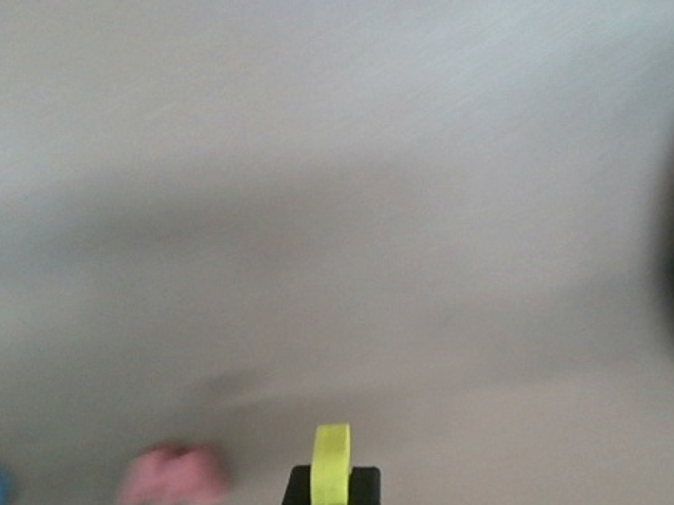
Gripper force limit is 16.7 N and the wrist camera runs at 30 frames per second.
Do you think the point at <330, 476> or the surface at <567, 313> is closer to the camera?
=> point at <330, 476>
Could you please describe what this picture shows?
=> It is a blurry view of a pale greyish surface with soft shadows, a few out-of-focus coloured objects near the edges, and what looks like part of a gripper at the bottom.
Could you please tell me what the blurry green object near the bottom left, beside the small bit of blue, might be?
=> It's pink, not green, and too blurry to identify.
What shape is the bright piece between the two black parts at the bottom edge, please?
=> A narrow upright rectangle.
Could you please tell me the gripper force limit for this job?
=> The gripper force limit is 16.7 N.
